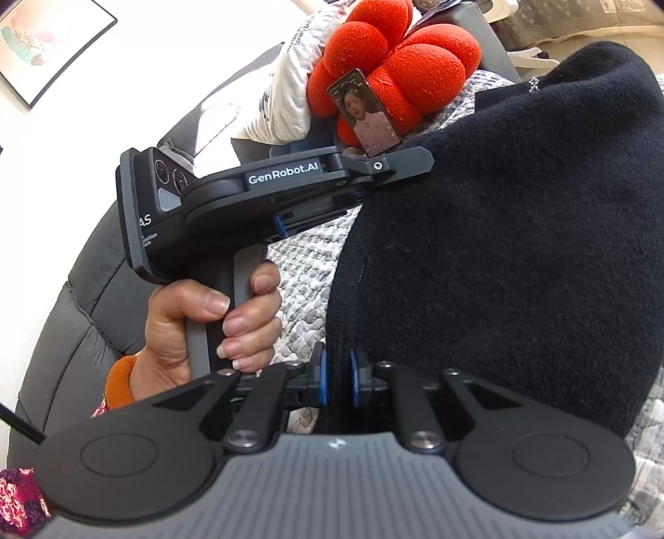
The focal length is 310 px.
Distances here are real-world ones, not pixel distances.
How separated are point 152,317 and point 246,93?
90.0 centimetres

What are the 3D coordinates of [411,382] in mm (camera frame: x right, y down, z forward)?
(22, 31, 83)

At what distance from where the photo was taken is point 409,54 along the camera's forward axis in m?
0.411

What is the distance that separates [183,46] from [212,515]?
54.72 inches

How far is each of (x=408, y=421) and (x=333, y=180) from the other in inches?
4.48

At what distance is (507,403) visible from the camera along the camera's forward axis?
6.7 centimetres

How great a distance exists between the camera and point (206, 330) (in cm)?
17.6

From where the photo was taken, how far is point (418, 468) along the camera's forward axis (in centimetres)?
4.8

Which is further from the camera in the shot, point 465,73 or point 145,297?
point 145,297

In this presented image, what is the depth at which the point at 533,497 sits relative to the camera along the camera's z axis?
0.111 ft

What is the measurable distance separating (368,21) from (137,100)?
0.914 metres

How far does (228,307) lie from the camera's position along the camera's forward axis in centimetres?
17.4

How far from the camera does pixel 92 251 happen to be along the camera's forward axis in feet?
2.439

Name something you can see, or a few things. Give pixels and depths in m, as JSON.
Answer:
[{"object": "orange cuff", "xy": [120, 382], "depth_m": 0.200}, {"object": "white pillow", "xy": [286, 91], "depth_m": 0.564}]

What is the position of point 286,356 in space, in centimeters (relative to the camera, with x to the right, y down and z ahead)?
(-5.1, 8.6, 32.1)

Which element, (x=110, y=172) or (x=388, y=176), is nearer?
(x=388, y=176)

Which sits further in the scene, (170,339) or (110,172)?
(110,172)

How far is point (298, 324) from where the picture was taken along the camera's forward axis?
1.119 ft
